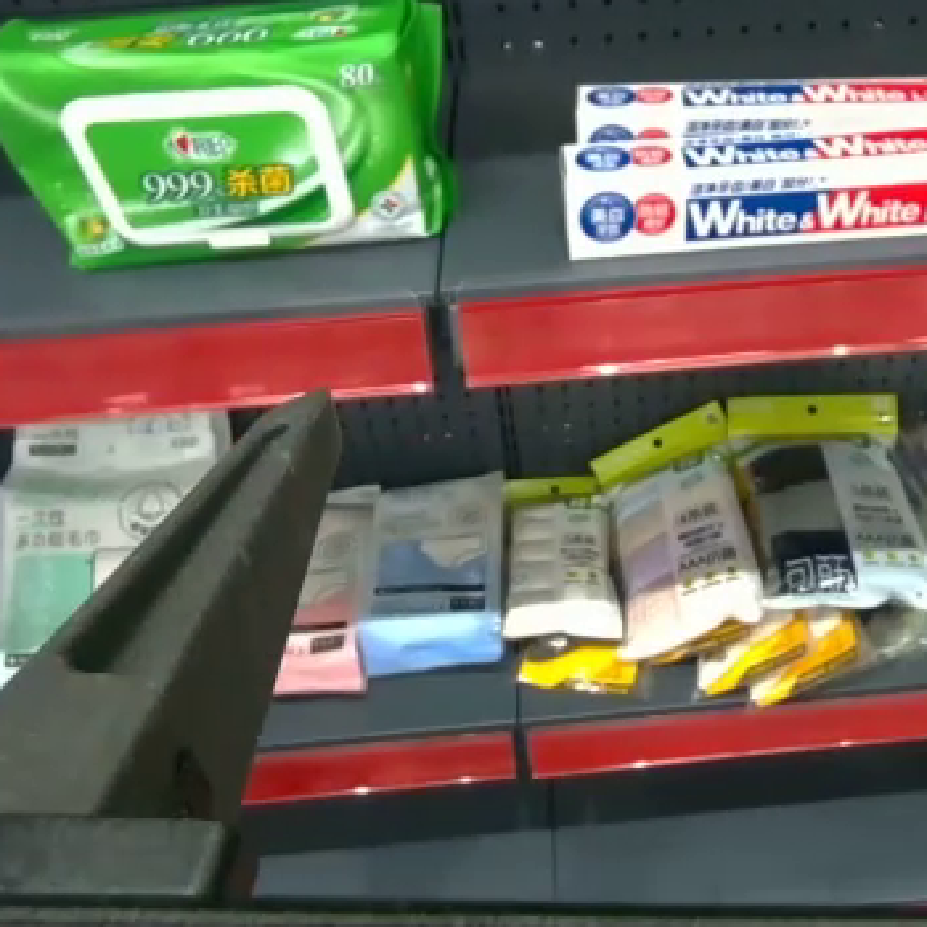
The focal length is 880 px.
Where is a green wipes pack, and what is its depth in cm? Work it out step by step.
Position in the image: (205, 128)
Endpoints: (4, 148), (434, 118)
Size in the image = √((434 - 4)² + (148 - 118)²) = 431 px
Physical size ≈ 19.1 cm
Distance from the camera = focal length × physical size / size in the image = 880 × 19.1 / 431 = 39.0 cm
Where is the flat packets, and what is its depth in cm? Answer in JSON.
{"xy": [679, 544], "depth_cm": 74.6}
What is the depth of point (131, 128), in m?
0.384
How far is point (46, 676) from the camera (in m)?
0.078
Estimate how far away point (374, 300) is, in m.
0.412
